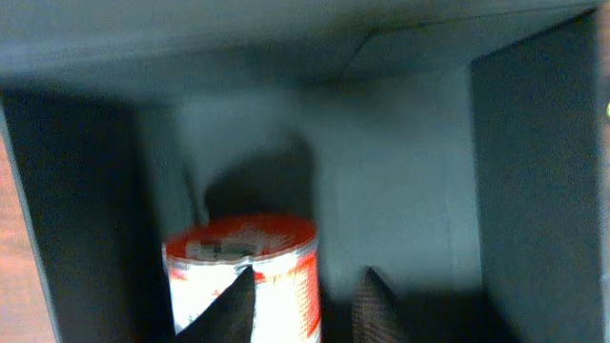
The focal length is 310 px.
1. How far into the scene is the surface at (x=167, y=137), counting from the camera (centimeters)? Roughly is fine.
17
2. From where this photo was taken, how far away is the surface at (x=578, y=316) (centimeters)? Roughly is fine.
12
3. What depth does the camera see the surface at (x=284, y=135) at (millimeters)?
173
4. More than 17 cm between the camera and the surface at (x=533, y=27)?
No
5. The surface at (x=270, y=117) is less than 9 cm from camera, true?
No
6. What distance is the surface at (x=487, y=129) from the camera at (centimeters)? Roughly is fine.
16
